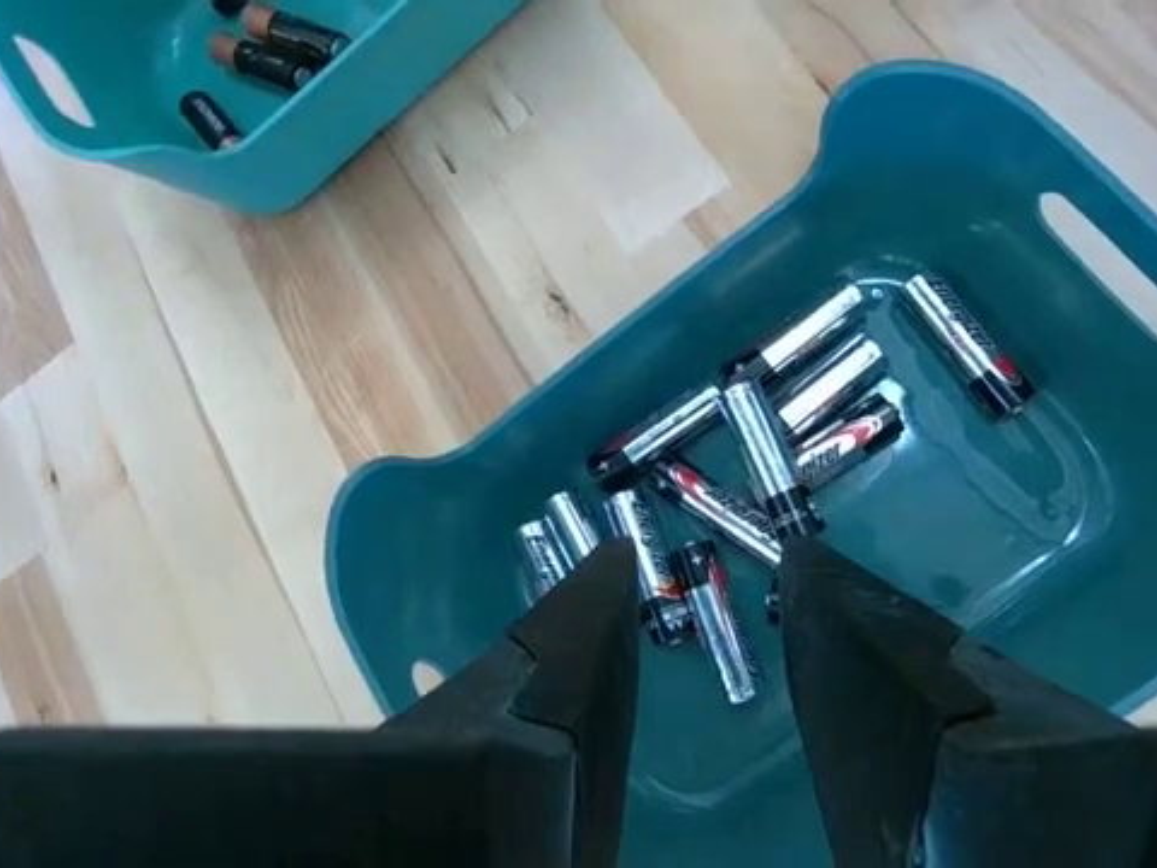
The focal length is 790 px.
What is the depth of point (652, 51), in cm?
28.7
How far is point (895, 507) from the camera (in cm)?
23.7
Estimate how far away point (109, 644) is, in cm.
30.6
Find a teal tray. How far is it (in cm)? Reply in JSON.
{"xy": [1109, 526], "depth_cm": 21.9}
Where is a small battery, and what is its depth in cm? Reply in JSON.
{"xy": [996, 384], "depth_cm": 22.6}
